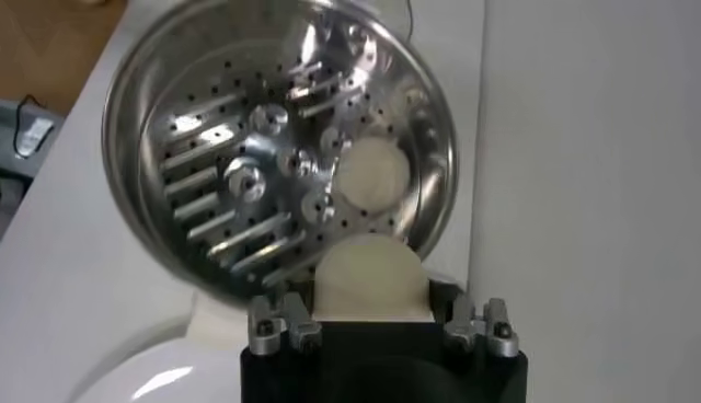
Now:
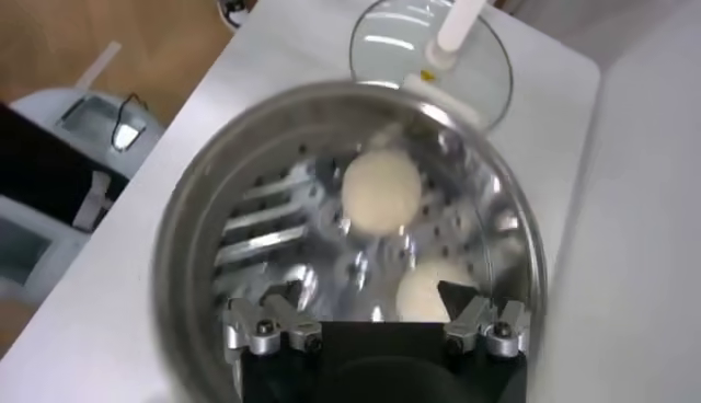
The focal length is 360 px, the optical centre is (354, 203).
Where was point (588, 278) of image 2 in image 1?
[501, 160]
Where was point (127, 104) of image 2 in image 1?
[24, 106]
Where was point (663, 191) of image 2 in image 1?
[542, 71]
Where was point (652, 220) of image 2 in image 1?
[538, 96]
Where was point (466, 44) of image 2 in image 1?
out of view
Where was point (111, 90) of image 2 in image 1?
[3, 96]
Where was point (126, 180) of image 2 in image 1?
hidden
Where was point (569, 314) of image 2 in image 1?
[492, 195]
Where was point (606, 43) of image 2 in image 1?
out of view
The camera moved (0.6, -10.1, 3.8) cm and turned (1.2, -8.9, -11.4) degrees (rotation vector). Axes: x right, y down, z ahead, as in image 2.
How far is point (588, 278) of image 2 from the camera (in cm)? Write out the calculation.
Match in image 1: (501, 160)
Lens distortion: small
Without the rotation = (501, 160) rotated by (-1.2, 8.9, 11.4) degrees = (576, 203)
Disparity in y = 203 - 278 = -75 px
Pixels from centre = 203 - 203 = 0 px
Depth = (focal length * move down - pixels from centre * move ahead) / disparity = (360 * (-10.1) - 0 * 3.8) / (-75) = (-3636 - 0) / (-75) = -3636 / (-75) = 48.5 cm
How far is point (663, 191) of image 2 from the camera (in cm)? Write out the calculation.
Match in image 1: (542, 71)
Lens distortion: small
Without the rotation = (542, 71) rotated by (-1.2, 8.9, 11.4) degrees = (643, 115)
Disparity in y = 115 - 191 = -76 px
Pixels from centre = 115 - 203 = -88 px
Depth = (focal length * move down - pixels from centre * move ahead) / disparity = (360 * (-10.1) - (-88) * 3.8) / (-76) = (-3636 - (-334.4)) / (-76) = -3301.6 / (-76) = 43.4 cm
